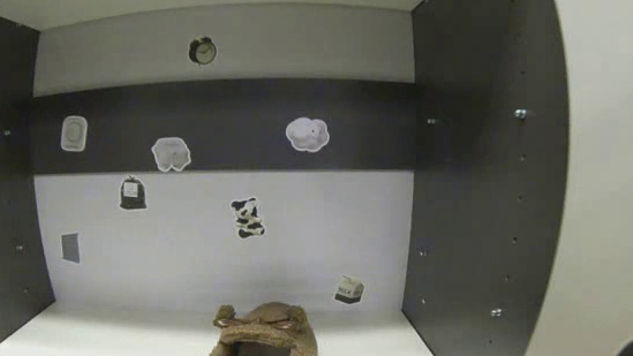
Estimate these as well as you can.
Looking through the camera, point column 178, row 90 is about 41.1 cm away.
Looking through the camera, point column 402, row 149 is about 44.6 cm away.
Looking through the camera, point column 401, row 330 is about 41.3 cm away.
Looking through the camera, point column 363, row 333 is about 40.8 cm away.
Looking through the camera, point column 245, row 7 is about 40.9 cm away.
Looking through the camera, point column 209, row 280 is about 44.0 cm away.
